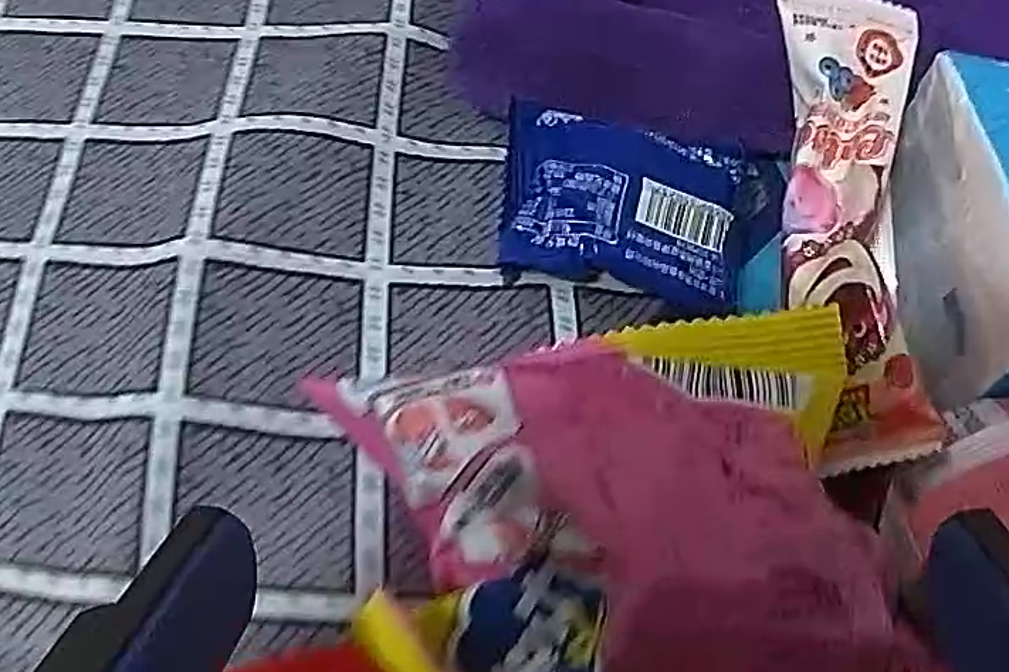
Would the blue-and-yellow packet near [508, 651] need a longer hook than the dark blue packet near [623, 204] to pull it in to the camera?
no
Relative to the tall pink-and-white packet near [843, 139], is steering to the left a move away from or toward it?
away from
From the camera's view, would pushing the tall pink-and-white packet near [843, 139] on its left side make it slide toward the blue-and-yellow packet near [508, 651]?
no
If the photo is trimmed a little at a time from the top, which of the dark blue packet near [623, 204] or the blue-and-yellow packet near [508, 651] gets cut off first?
the dark blue packet
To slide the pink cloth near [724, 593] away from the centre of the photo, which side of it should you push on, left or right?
left
